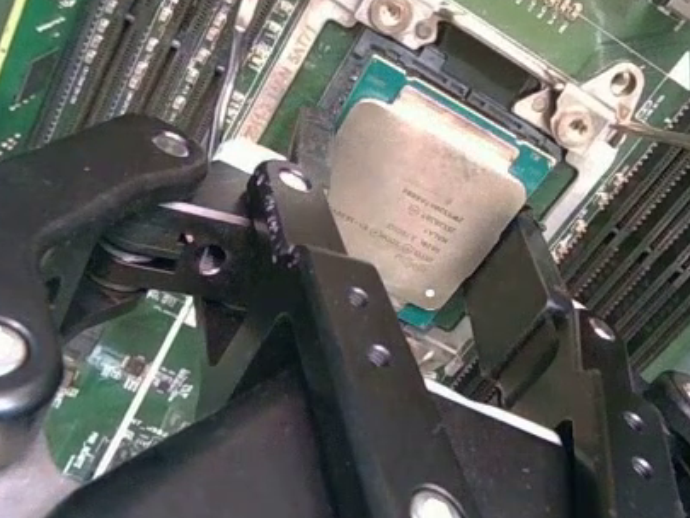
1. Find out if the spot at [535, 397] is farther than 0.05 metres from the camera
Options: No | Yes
Yes
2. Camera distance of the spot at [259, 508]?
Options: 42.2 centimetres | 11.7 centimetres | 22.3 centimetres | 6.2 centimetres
6.2 centimetres
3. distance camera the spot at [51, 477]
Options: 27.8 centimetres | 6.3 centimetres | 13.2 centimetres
6.3 centimetres
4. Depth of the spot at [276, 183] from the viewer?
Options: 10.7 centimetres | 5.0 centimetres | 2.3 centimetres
10.7 centimetres
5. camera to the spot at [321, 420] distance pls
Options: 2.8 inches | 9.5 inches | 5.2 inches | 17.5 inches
2.8 inches
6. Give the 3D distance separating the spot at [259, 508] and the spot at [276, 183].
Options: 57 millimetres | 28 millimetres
57 millimetres
